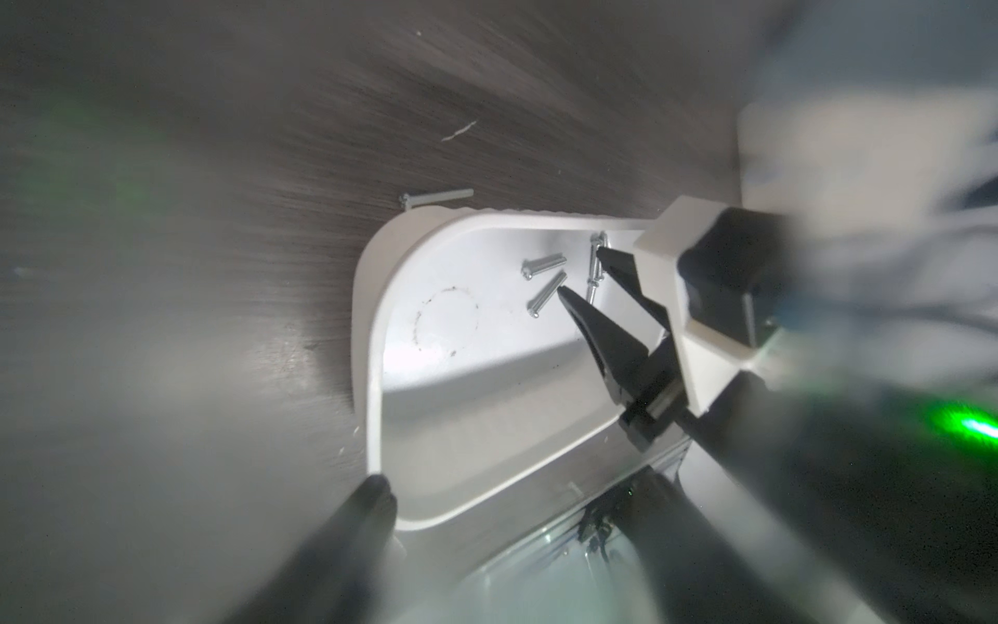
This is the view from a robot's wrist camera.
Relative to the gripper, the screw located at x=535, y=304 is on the right.
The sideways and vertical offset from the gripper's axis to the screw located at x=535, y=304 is 0.025m to the right and 0.034m down.
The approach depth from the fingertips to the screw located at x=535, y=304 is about 0.179m.
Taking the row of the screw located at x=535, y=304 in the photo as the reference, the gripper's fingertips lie below it.
